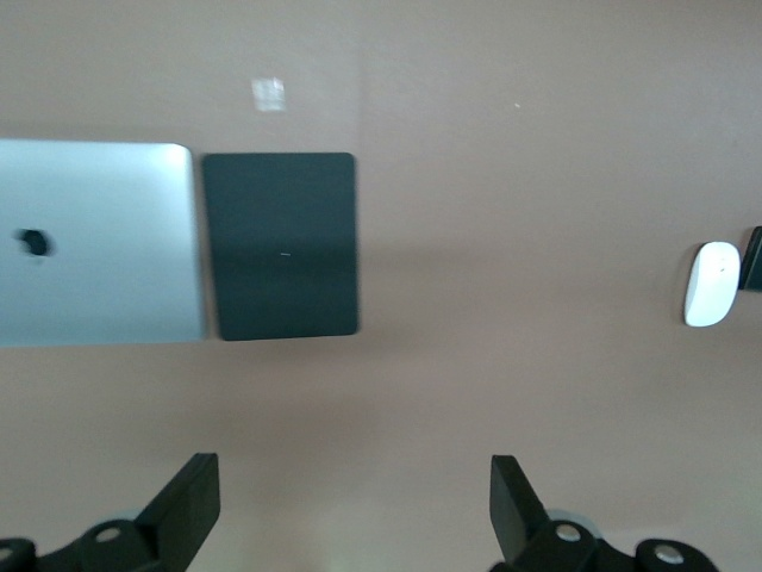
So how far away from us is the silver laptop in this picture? about 47 cm
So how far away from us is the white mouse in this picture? about 58 cm
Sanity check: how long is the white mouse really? about 11 cm
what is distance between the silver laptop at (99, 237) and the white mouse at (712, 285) about 72 cm
